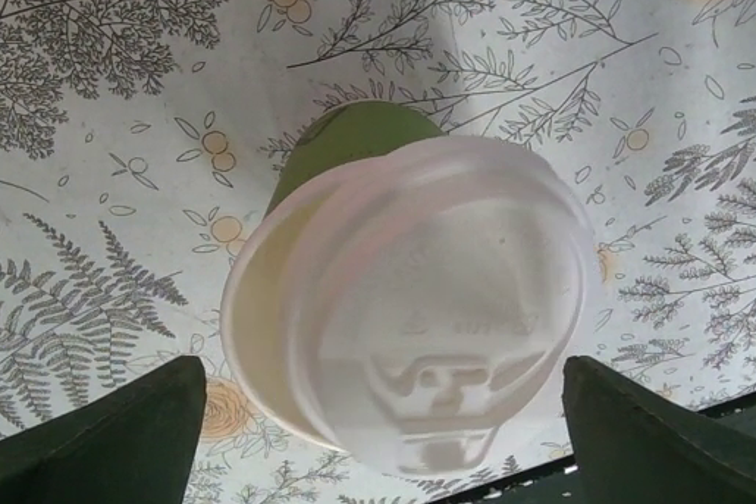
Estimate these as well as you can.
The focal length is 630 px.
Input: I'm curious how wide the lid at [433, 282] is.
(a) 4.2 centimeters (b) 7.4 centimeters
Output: (b) 7.4 centimeters
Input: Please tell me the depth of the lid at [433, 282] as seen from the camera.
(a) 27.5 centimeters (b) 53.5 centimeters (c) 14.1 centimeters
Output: (c) 14.1 centimeters
